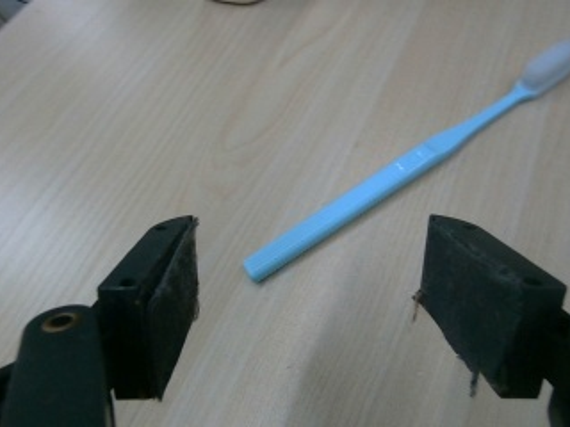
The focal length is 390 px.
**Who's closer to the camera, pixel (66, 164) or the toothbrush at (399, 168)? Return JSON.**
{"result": "toothbrush at (399, 168)"}

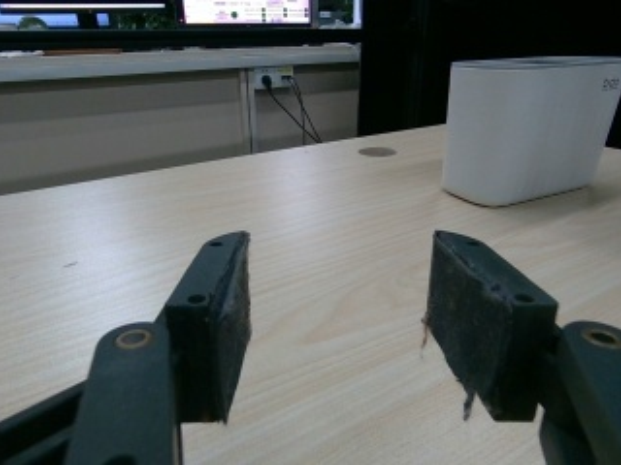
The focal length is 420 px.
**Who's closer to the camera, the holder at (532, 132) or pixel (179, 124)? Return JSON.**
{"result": "holder at (532, 132)"}

